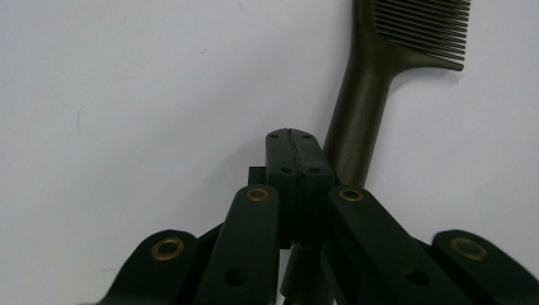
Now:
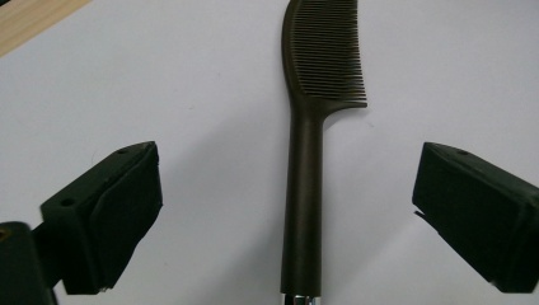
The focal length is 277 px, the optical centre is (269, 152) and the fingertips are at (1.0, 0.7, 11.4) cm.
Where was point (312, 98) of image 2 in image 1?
[385, 41]
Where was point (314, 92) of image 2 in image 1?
[391, 34]
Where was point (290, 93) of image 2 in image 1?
[355, 27]
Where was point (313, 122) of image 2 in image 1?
[378, 77]
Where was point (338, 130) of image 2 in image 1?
[410, 96]
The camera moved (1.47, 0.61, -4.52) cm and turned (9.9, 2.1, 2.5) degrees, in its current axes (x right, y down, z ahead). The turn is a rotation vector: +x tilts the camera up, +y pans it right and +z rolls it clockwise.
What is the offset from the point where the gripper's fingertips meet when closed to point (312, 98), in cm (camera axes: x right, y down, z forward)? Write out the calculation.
Same point in image 1: (385, 41)
Lens distortion: small
Corrected for the turn = (385, 41) rotated by (-9.9, -2.1, -2.5) degrees = (364, 90)
Parallax in x = 364 - 312 = 52 px
Pixels from centre = 364 - 269 = 95 px
Depth = (focal length * move right - pixels from centre * move ahead) / parallax = (277 * 1.47 - 95 * (-4.52)) / 52 = (407.19 - (-429.4)) / 52 = 836.59 / 52 = 16.1 cm
Right of the camera = (x - centre x) * depth / focal length = (312 - 269) * 16.1 / 277 = 2.5 cm
Down from the camera = (y - centre y) * depth / focal length = (98 - 152) * 16.1 / 277 = -3.1 cm
From the fingertips = (right, down, depth) - fingertips = (2.5, -3.1, 16.1) - (1.0, 0.7, 11.4) = (1.5, -3.8, 4.7) cm
Between the fingers? no
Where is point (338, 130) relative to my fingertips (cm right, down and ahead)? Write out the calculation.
Same point in image 1: (410, 96)
Lens distortion: small
Corrected for the turn = (410, 96) rotated by (-9.9, -2.1, -2.5) degrees = (393, 140)
Parallax in x = 393 - 338 = 55 px
Pixels from centre = 393 - 269 = 124 px
Depth = (focal length * move right - pixels from centre * move ahead) / parallax = (277 * 1.47 - 124 * (-4.52)) / 55 = (407.19 - (-560.48)) / 55 = 967.67 / 55 = 17.6 cm
Right of the camera = (x - centre x) * depth / focal length = (338 - 269) * 17.6 / 277 = 4.4 cm
Down from the camera = (y - centre y) * depth / focal length = (130 - 152) * 17.6 / 277 = -1.4 cm
From the fingertips = (right, down, depth) - fingertips = (4.4, -1.4, 17.6) - (1.0, 0.7, 11.4) = (3.4, -2.1, 6.2) cm
Between the fingers? no
